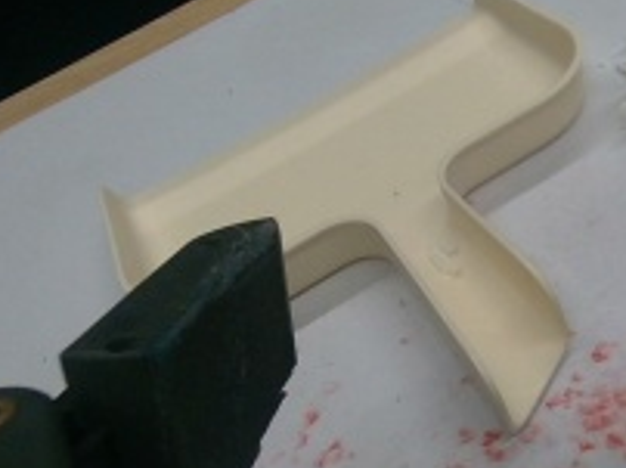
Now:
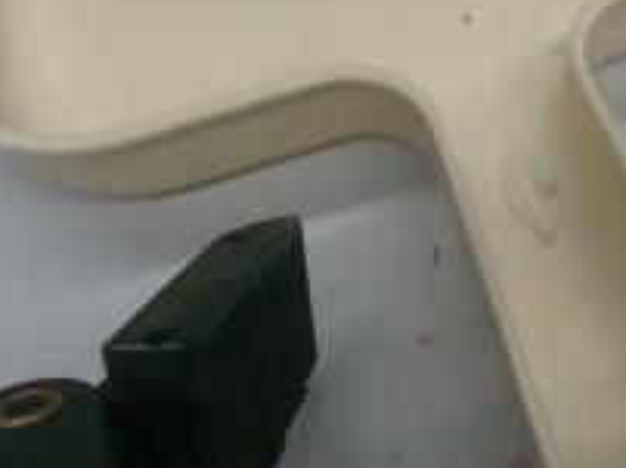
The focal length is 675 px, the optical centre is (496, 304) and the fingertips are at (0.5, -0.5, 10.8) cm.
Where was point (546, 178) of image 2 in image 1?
[450, 249]
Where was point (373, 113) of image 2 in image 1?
[355, 244]
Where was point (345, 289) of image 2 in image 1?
[354, 334]
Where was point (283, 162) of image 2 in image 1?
[315, 286]
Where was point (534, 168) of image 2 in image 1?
[443, 246]
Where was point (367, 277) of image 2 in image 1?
[363, 325]
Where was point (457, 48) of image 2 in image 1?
[393, 206]
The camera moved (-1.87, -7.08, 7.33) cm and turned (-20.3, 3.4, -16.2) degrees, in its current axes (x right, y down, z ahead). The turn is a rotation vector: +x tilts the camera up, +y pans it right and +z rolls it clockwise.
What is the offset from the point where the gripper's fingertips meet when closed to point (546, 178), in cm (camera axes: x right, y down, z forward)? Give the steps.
Match in image 1: (450, 249)
Lens distortion: small
Without the rotation = (450, 249) rotated by (20.3, -3.4, 16.2) degrees = (458, -26)
Shift in y = -26 - 178 = -204 px
Pixels from centre = -26 - 304 = -330 px
Depth = (focal length · move down - pixels from centre · move ahead) / shift = (675 · (-7.08) - (-330) · 7.33) / (-204) = (-4779 - (-2418.9)) / (-204) = -2360.1 / (-204) = 11.6 cm
Right of the camera = (x - centre x) · depth / focal length = (546 - 496) · 11.6 / 675 = 0.9 cm
Down from the camera = (y - centre y) · depth / focal length = (178 - 304) · 11.6 / 675 = -2.2 cm
Offset = (right, down, depth) - fingertips = (0.9, -2.2, 11.6) - (0.5, -0.5, 10.8) = (0.4, -1.7, 0.8) cm
Would closing now pinch that exact spot? maybe
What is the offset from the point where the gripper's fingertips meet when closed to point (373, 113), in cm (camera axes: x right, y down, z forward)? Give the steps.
Match in image 1: (355, 244)
Lens distortion: small
Without the rotation = (355, 244) rotated by (20.3, -3.4, 16.2) degrees = (356, -66)
Shift in y = -66 - 113 = -179 px
Pixels from centre = -66 - 304 = -370 px
Depth = (focal length · move down - pixels from centre · move ahead) / shift = (675 · (-7.08) - (-370) · 7.33) / (-179) = (-4779 - (-2712.1)) / (-179) = -2066.9 / (-179) = 11.5 cm
Right of the camera = (x - centre x) · depth / focal length = (373 - 496) · 11.5 / 675 = -2.1 cm
Down from the camera = (y - centre y) · depth / focal length = (113 - 304) · 11.5 / 675 = -3.3 cm
Offset = (right, down, depth) - fingertips = (-2.1, -3.3, 11.5) - (0.5, -0.5, 10.8) = (-2.6, -2.8, 0.7) cm
Would closing now pinch that exact spot? no
